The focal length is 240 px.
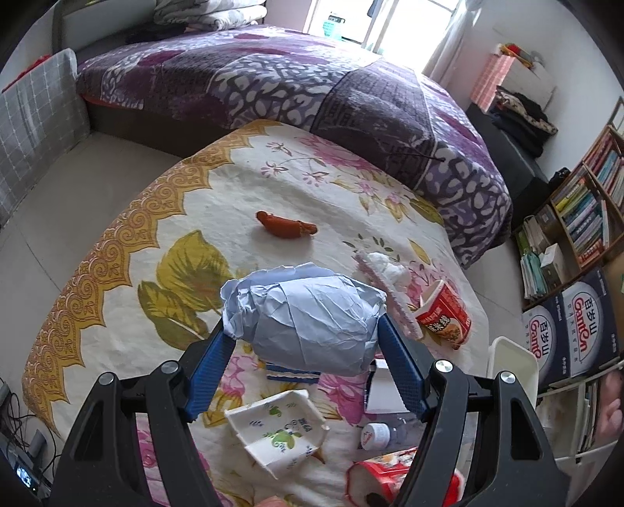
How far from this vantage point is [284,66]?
47.1cm

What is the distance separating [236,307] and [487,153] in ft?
2.719

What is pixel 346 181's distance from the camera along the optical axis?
391mm

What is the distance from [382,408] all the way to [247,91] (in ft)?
2.049

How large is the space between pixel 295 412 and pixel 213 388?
148mm

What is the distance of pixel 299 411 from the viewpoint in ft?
0.629

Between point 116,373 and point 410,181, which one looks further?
point 410,181

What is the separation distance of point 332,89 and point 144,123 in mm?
626

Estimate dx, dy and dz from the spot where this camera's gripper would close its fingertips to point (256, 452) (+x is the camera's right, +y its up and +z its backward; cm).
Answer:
(-4.3, -13.0, -2.1)

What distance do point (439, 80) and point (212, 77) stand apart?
2113 millimetres

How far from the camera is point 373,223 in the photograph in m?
0.353

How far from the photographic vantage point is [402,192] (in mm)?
430

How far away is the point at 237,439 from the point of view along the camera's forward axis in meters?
0.181

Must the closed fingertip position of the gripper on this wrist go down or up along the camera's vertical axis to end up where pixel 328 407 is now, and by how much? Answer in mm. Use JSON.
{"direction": "down", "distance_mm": 123}

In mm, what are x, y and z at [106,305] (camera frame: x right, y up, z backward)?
(-237, -56, -205)

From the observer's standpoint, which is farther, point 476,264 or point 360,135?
point 476,264

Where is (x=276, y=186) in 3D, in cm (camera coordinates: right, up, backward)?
(-4.6, 10.8, -34.7)

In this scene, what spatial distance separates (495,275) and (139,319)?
3.789ft

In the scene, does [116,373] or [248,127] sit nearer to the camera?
[116,373]

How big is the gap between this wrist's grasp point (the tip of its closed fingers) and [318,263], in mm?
179

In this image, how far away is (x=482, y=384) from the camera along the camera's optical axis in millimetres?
62

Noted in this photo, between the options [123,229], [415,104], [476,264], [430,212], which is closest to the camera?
[123,229]

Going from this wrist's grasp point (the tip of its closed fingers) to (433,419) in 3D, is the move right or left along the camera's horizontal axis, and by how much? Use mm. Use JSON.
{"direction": "right", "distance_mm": 39}

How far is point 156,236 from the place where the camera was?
0.267 meters

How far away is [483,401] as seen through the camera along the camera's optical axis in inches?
2.12

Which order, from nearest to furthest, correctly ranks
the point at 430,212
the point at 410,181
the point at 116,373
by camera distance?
the point at 116,373 → the point at 430,212 → the point at 410,181

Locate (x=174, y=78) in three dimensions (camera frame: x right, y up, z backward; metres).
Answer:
(-0.362, 0.492, -0.440)
